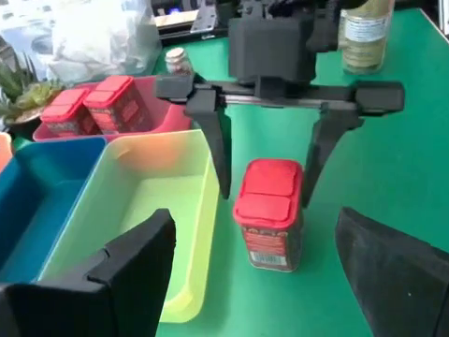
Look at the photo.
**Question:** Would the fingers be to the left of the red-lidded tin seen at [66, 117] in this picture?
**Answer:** No

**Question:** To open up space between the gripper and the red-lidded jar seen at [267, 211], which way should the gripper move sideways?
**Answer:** Left

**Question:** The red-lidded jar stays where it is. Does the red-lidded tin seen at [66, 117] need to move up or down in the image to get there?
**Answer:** Down

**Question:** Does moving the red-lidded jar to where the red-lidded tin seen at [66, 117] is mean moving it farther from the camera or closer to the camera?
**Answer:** Farther

